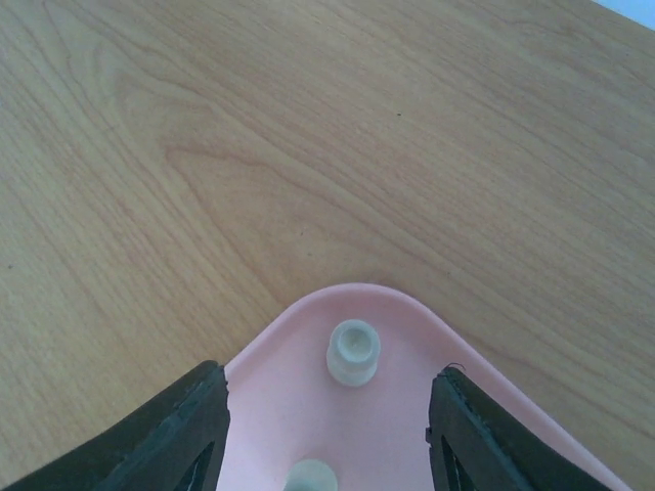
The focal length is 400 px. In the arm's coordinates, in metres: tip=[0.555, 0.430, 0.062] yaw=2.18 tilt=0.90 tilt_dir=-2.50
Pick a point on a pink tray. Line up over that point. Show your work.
Pink tray: pixel (294, 414)
Spot straight below the gripper: (337, 400)
Error right in the picture ≈ -0.014 m
Error up in the picture ≈ -0.005 m
Picture right, in the arm's axes = (cos(yaw), sin(yaw)) = (cos(2.18), sin(2.18)) = (-0.572, 0.820)
Picture up, in the arm's axes = (-sin(yaw), cos(yaw)) = (-0.820, -0.572)
Move = error right · picture right + error up · picture up = -0.014 · (-0.572, 0.820) + (-0.005) · (-0.820, -0.572) = (0.012, -0.009) m
Goal = tip + move = (0.555, 0.430) + (0.012, -0.009) = (0.567, 0.421) m
Distance to move = √(0.012² + (-0.009)²) = 0.015 m
Already lined up (within 0.02 m)? 0.015 < 0.02, so yes
